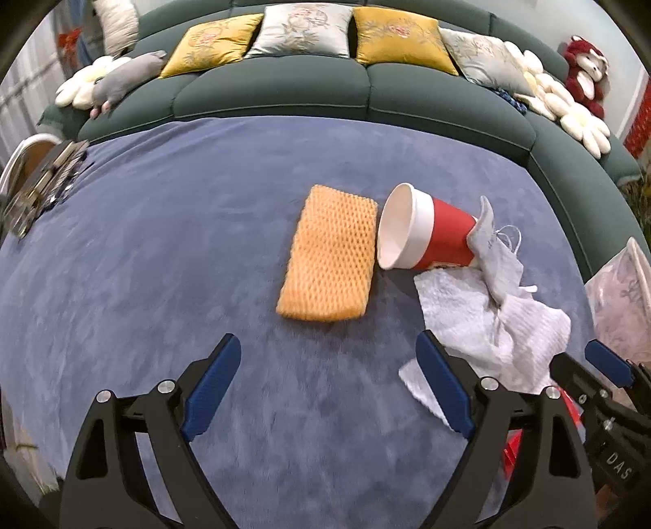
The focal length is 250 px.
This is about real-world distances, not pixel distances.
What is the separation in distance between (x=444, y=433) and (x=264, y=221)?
0.802 ft

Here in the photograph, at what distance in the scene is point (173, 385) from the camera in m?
0.068

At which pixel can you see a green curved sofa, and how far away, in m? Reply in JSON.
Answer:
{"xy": [326, 86], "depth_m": 0.650}

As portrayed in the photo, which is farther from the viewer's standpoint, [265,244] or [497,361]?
[265,244]

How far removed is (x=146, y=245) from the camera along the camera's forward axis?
21.6 cm

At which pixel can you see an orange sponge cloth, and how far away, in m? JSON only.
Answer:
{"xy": [332, 254], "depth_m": 0.197}

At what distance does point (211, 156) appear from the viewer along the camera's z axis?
295 mm

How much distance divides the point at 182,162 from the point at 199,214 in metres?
0.122

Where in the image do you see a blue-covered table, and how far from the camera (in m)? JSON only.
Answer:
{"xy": [163, 244], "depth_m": 0.218}

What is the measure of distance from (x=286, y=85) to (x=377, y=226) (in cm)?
70.3

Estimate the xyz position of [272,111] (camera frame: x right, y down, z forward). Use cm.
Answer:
(-17.4, -49.6, 69.1)

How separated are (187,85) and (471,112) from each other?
1.061 m

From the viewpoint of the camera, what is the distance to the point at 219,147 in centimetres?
30.9

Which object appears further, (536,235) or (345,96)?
(345,96)

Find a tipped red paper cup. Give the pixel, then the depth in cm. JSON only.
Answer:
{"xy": [423, 234], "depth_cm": 16.3}

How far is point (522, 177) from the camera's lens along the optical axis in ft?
1.055

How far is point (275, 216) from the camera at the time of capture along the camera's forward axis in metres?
0.240

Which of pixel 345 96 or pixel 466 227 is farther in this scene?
pixel 345 96

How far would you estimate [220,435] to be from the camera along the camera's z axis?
13.5 cm

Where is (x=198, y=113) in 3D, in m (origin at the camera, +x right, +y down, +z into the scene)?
(-0.446, -0.526, 0.674)

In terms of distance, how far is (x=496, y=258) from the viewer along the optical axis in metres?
0.177
